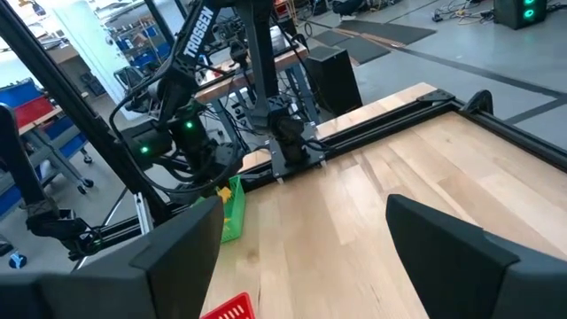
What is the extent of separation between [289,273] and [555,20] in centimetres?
357.9

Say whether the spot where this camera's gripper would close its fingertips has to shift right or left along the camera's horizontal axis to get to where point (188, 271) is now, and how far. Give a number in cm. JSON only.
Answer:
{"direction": "left", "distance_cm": 3.5}

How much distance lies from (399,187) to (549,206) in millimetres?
199

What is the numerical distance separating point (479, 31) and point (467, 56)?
64.0 cm

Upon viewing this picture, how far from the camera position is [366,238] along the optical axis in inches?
17.59

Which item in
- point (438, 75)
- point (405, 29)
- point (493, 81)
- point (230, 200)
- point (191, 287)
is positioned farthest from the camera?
point (405, 29)

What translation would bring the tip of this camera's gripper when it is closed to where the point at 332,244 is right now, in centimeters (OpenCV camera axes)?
(7.1, 12.3, 35.5)

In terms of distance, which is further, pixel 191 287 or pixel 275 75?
pixel 275 75

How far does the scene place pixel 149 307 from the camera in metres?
0.057

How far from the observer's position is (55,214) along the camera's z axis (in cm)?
66.7

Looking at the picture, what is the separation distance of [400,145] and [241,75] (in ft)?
4.698

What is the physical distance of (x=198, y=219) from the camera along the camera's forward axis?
0.080m

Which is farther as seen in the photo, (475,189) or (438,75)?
(438,75)

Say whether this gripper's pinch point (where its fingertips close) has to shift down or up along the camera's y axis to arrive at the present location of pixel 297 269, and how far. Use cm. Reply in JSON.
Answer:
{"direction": "down", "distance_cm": 15.9}

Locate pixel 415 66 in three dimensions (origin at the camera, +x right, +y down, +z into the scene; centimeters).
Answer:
(138.2, -93.9, 296.1)

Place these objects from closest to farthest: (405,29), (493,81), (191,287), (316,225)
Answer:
(191,287) → (316,225) → (493,81) → (405,29)

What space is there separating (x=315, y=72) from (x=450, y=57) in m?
1.428

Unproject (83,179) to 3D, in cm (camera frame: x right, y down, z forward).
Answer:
(-241.7, 27.1, 345.0)

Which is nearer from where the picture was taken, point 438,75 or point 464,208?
point 464,208

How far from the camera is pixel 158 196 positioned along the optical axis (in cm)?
69.5

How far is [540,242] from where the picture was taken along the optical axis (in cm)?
34.3

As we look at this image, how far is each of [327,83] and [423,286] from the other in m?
2.481

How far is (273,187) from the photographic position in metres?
0.664

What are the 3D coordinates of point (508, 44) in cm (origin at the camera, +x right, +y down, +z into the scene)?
(206.0, -102.1, 257.0)

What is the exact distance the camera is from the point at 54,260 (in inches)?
98.10

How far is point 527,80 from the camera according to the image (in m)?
2.030

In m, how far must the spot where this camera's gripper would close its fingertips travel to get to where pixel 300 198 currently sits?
0.490
